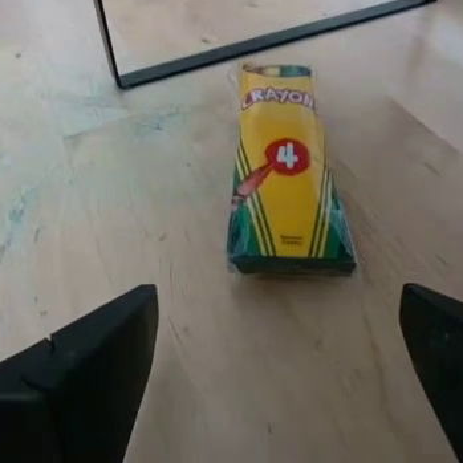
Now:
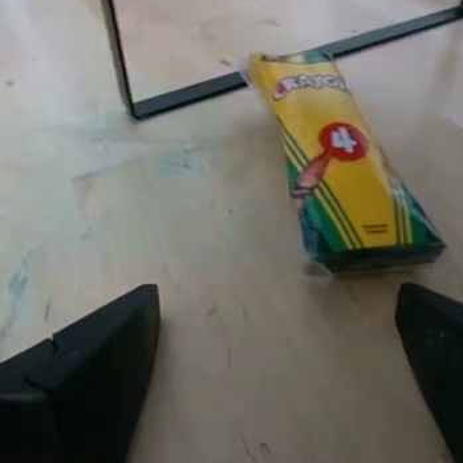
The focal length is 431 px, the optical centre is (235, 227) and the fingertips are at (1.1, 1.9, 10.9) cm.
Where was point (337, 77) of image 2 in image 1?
[304, 92]
